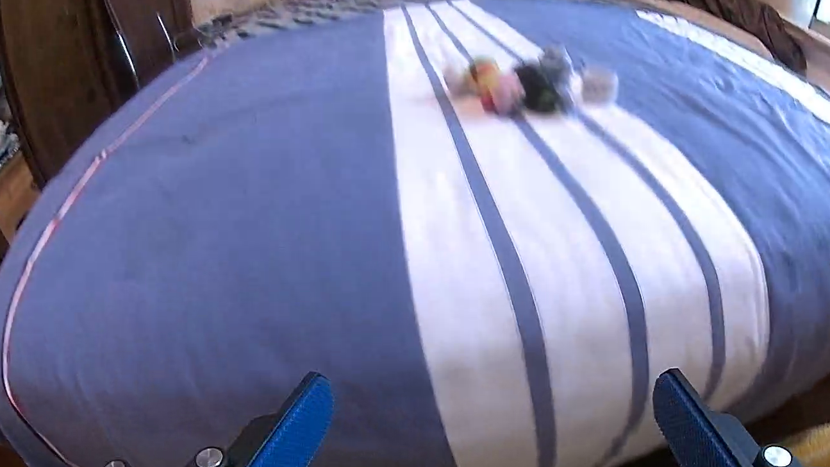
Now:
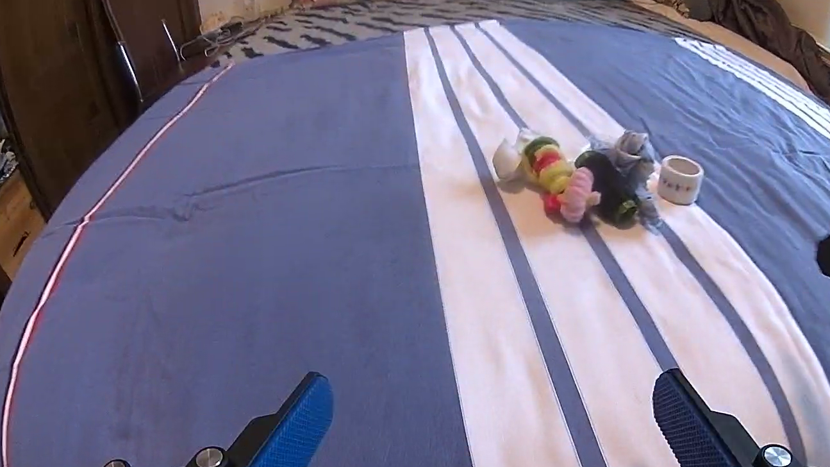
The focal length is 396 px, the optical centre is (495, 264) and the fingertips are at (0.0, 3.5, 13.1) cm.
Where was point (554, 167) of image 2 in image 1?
[490, 75]
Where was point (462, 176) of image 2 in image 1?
[421, 94]
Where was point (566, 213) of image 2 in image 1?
[497, 104]
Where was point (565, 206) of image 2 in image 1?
[496, 99]
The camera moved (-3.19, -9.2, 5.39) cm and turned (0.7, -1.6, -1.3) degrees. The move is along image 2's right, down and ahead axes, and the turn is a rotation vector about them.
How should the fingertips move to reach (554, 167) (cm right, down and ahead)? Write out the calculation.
In image 1: (490, 75)
Lens distortion: too large to triangulate
Depth ≈ 25.6 cm
Right of the camera ≈ 3.9 cm
Down from the camera ≈ -6.4 cm
Offset = (right, down, depth) − fingertips = (3.9, -6.4, 25.6) − (0.0, 3.5, 13.1) = (3.9, -9.9, 12.5) cm
Is that point where the fingertips would close? no
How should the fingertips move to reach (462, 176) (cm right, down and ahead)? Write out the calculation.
In image 1: (421, 94)
Lens distortion: too large to triangulate
Depth ≈ 29.1 cm
Right of the camera = (x − centre x) × depth / focal length = (462 − 495) × 29.1 / 396 = -2.4 cm
Down from the camera = (y − centre y) × depth / focal length = (176 − 264) × 29.1 / 396 = -6.5 cm
Offset = (right, down, depth) − fingertips = (-2.4, -6.5, 29.1) − (0.0, 3.5, 13.1) = (-2.4, -10.0, 16.0) cm
Is that point where the fingertips would close? no
